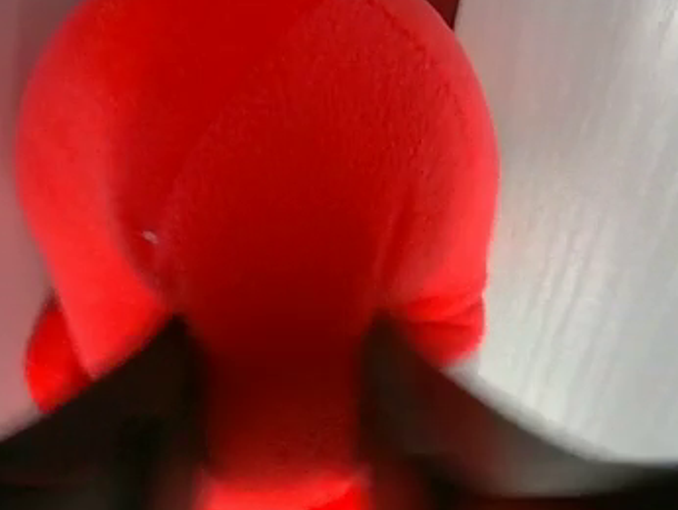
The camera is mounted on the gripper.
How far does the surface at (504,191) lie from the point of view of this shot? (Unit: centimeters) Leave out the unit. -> 17.5
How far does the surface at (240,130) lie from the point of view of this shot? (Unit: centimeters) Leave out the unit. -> 11.9
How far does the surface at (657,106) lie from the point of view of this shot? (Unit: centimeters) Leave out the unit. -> 15.8
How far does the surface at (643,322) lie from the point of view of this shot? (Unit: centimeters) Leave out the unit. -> 18.1
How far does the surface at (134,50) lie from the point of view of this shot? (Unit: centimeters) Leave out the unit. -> 12.2
